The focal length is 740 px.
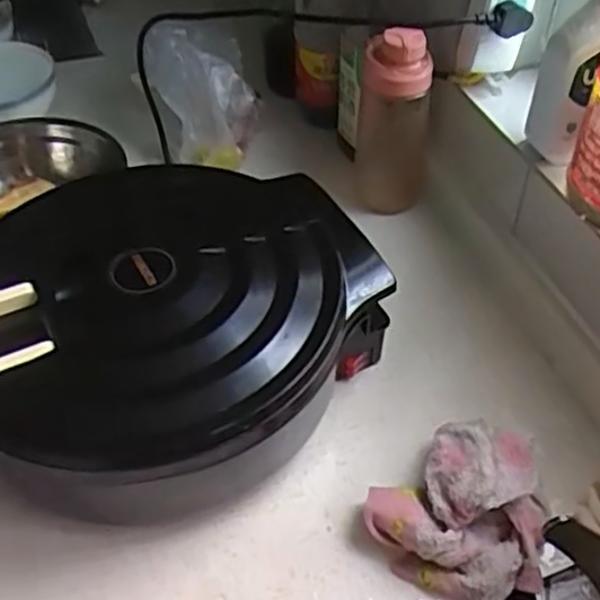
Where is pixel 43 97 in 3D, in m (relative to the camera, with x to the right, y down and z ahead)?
(-0.350, -0.278, 1.013)

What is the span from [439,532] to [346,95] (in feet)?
1.79

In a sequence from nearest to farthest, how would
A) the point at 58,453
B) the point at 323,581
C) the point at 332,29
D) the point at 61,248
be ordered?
1. the point at 58,453
2. the point at 323,581
3. the point at 61,248
4. the point at 332,29

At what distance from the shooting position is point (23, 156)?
3.039 ft

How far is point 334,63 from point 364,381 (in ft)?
1.44

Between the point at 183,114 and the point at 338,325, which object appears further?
the point at 183,114

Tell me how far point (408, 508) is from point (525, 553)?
0.08 meters

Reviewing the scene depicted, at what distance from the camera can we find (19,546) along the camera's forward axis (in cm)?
57.0

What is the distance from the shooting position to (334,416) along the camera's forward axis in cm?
62.1

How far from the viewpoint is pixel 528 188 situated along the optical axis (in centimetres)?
67.4

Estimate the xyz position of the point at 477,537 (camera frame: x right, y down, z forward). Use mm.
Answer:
(125, 165, 525)

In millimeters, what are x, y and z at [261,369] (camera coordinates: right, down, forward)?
(-26, 46, 504)

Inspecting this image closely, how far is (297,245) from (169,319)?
0.13 m

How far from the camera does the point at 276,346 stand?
0.52m

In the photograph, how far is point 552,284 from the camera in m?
0.66

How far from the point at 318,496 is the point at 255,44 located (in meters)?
0.60

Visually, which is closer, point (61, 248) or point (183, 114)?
point (61, 248)

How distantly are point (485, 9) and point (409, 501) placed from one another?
0.45 metres

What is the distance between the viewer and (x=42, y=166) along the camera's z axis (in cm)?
91.8

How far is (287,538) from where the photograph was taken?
560 millimetres

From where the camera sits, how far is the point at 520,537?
1.720 feet

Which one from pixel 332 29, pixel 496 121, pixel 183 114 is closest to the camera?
pixel 496 121

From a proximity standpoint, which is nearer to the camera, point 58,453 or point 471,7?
point 58,453
